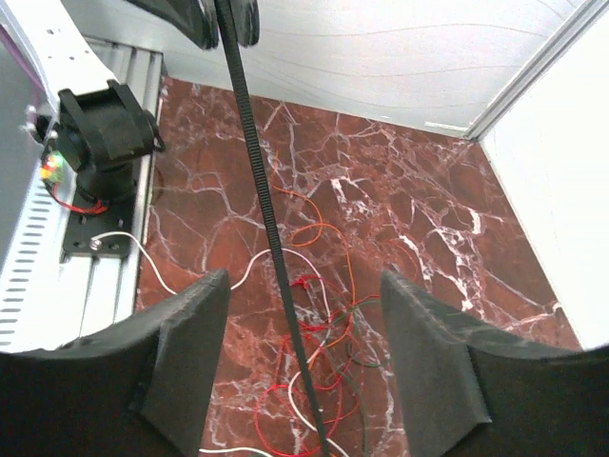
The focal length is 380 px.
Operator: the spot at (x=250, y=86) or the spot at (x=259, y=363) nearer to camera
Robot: the spot at (x=259, y=363)
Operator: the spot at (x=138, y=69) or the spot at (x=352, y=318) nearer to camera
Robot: the spot at (x=352, y=318)
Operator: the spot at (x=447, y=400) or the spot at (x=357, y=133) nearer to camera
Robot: the spot at (x=447, y=400)
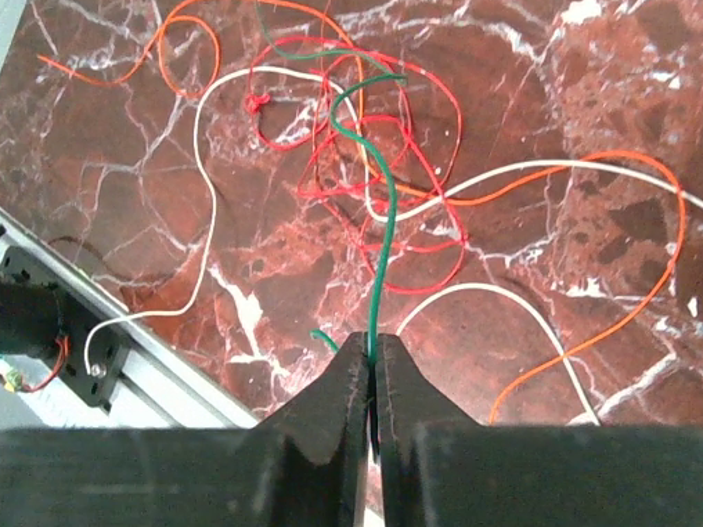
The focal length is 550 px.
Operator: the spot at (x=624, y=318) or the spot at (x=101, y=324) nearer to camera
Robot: the spot at (x=624, y=318)
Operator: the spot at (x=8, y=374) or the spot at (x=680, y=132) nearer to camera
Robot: the spot at (x=680, y=132)
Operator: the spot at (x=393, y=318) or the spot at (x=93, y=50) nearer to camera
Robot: the spot at (x=393, y=318)
